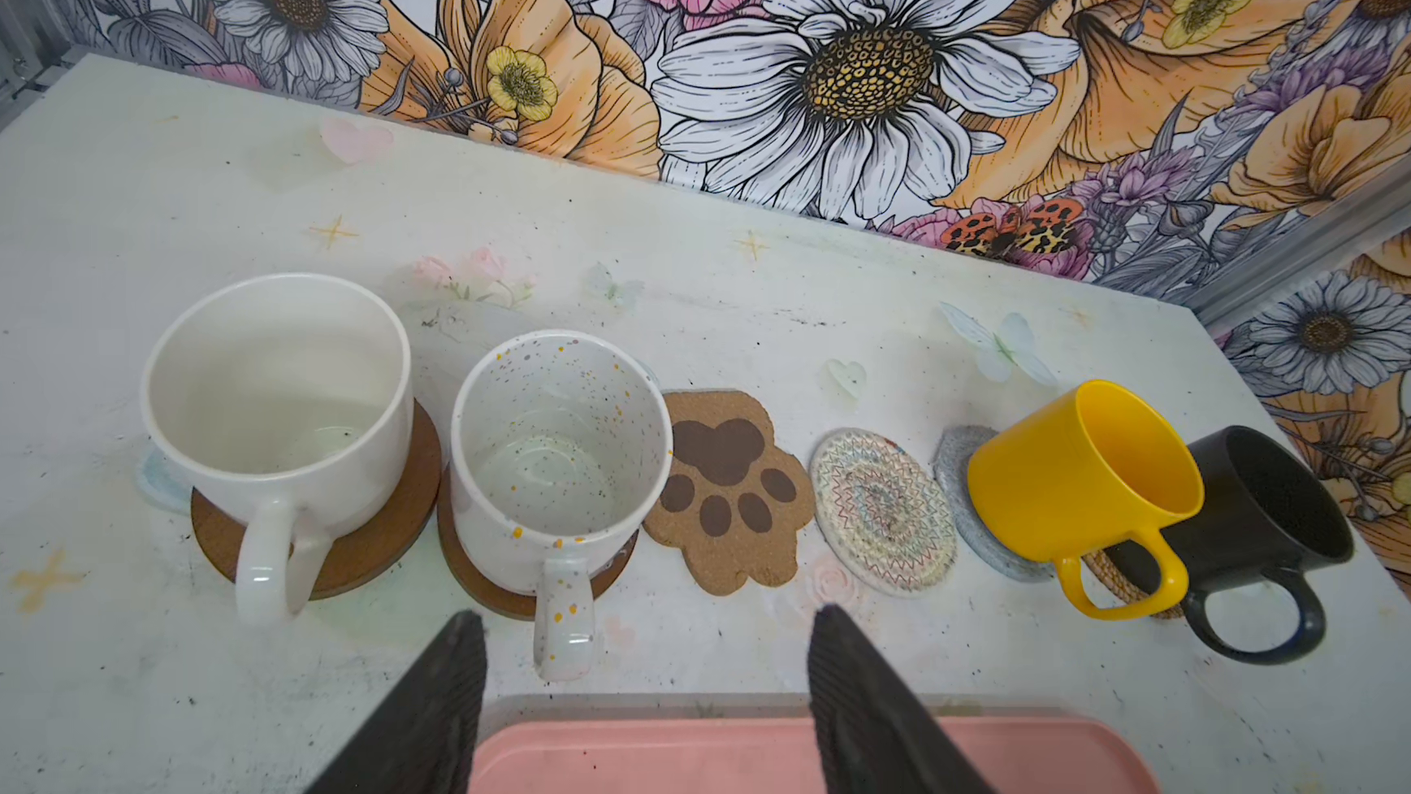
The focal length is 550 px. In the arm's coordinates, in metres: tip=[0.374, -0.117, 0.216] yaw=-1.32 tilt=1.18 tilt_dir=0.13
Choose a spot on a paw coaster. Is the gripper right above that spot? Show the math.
Paw coaster: at (725, 489)
Going straight down, the gripper lands at: (521, 754)
Offset right in the image ≈ 0.106 m
Offset up in the image ≈ 0.125 m
Image right, in the arm's axes = (cos(yaw), sin(yaw)) = (cos(-1.32), sin(-1.32)) = (0.248, -0.969)
Image up, in the arm's axes = (-sin(yaw), cos(yaw)) = (0.969, 0.248)
Move = offset right × image right + offset up × image up = 0.106 × (0.248, -0.969) + 0.125 × (0.969, 0.248) = (0.147, -0.072) m
Goal = tip + move = (0.374, -0.117) + (0.147, -0.072) = (0.521, -0.189) m
Length of the move = √(0.147² + (-0.072)²) = 0.164 m
Lined up (within 0.02 m)? 0.164 ≥ 0.02, so no
